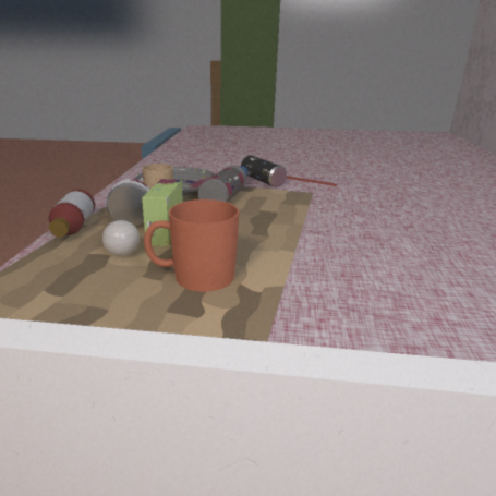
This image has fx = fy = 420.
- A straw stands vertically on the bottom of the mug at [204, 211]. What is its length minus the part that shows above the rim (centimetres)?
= 10
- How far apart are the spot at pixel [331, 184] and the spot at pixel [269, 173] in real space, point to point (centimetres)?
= 16
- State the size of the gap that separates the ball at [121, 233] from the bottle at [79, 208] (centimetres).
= 8
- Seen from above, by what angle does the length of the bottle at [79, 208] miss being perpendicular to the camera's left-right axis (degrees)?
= 5
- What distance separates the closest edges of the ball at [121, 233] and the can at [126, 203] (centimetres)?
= 8
